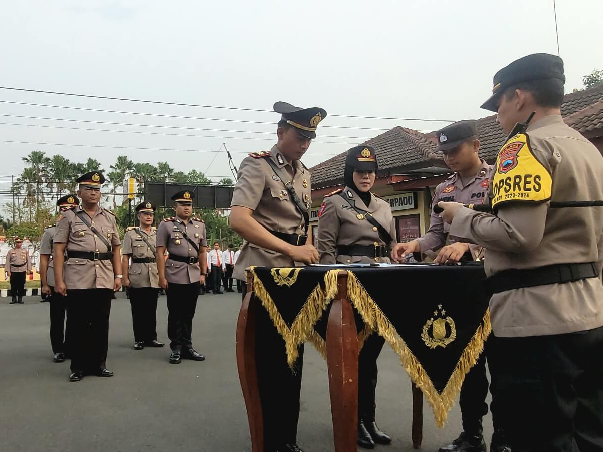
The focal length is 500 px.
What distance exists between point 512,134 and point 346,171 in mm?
1759

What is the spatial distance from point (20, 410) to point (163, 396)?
1.10 m

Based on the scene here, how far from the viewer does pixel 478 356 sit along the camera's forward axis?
2.47 m

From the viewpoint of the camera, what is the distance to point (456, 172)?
3276mm

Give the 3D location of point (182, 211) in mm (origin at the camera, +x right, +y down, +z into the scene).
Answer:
(-1516, -182, 6337)

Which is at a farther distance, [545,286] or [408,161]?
[408,161]

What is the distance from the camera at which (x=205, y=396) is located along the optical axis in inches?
165

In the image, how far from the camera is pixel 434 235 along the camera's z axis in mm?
3250

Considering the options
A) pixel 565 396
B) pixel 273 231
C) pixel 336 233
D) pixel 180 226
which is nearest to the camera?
pixel 565 396

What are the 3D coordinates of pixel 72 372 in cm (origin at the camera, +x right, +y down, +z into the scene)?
(-227, 145, 488)

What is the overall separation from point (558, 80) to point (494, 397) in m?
1.16

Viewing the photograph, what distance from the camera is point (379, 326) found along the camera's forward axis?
2183mm

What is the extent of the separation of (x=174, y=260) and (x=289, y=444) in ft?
12.2

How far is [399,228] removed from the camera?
14.4m

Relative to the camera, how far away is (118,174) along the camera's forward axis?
1755 inches

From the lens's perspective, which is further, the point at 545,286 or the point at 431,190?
the point at 431,190

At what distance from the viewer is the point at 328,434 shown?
3.31 metres

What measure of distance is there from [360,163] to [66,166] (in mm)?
48861

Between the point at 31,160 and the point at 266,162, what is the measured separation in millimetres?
50296

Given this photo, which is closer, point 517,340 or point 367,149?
point 517,340

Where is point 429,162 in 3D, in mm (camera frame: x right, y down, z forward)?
(3158, -1578, 12553)

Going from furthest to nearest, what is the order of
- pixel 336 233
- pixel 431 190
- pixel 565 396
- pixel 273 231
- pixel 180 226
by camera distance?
1. pixel 431 190
2. pixel 180 226
3. pixel 336 233
4. pixel 273 231
5. pixel 565 396

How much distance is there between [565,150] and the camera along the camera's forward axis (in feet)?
5.73
